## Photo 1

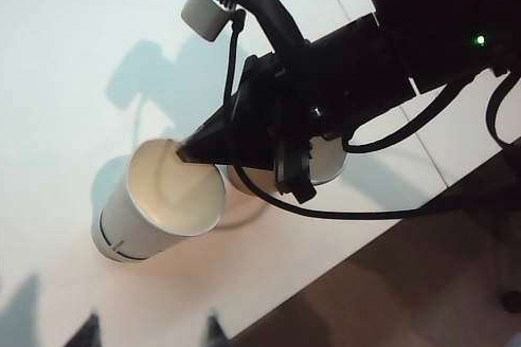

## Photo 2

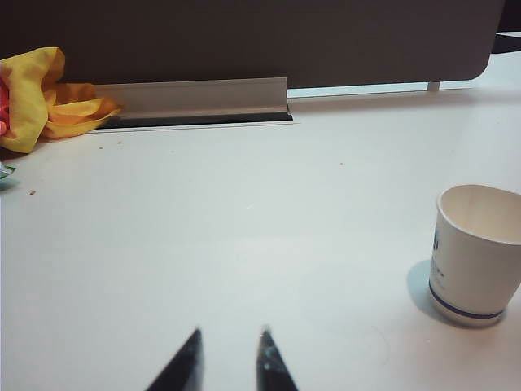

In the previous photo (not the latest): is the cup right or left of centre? left
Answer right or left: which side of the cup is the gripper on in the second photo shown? left
